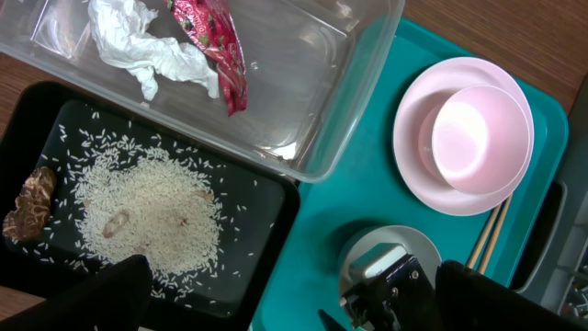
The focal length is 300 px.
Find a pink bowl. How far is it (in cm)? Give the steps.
Pixel: (474, 137)
Endpoints: (446, 102), (509, 183)
Span in the image = sqrt((509 - 446)^2 + (183 - 102)^2) = 103 px
Real span ≈ 11.5 cm
Distance from the camera = focal length * real span / span in the image = 300 * 11.5 / 103 = 33.5 cm
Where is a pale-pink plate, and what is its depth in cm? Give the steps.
Pixel: (460, 73)
Endpoints: (463, 57), (463, 215)
Span in the image = 215 - 57 = 158 px
Real span ≈ 18.5 cm
Distance from the camera = focal length * real span / span in the image = 300 * 18.5 / 158 = 35.1 cm
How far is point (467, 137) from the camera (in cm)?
36.3
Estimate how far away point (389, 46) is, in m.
0.24
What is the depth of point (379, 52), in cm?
24.3
